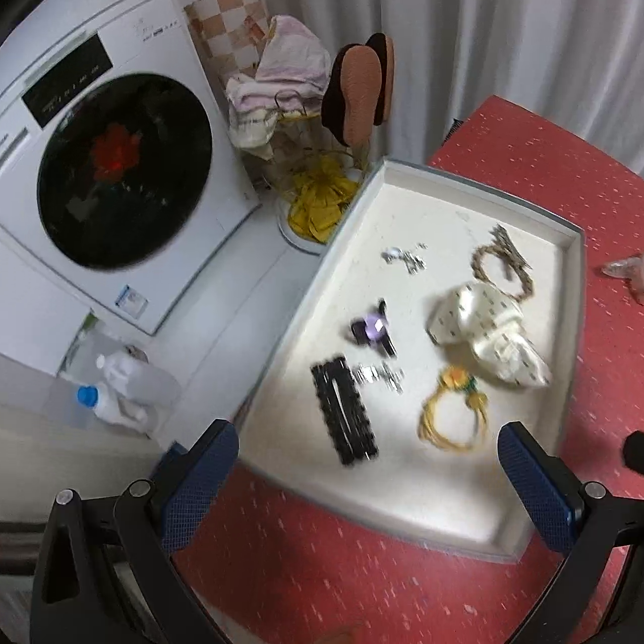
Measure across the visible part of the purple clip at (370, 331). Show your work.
Actual size ≈ 2.3 cm
Edges: (353, 335), (385, 328)
Size in pixels = √((385 − 353)² + (335 − 328)²) = 33 px
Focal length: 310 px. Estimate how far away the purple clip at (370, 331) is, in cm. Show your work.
Depth = focal length × actual size ÷ size in pixels = 310 × 2.3 ÷ 33 = 21.6 cm
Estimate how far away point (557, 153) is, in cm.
32.6
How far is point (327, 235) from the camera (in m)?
0.927
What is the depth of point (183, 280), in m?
0.852
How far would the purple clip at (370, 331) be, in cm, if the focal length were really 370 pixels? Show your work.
Depth = focal length × actual size ÷ size in pixels = 370 × 2.3 ÷ 33 = 25.8 cm
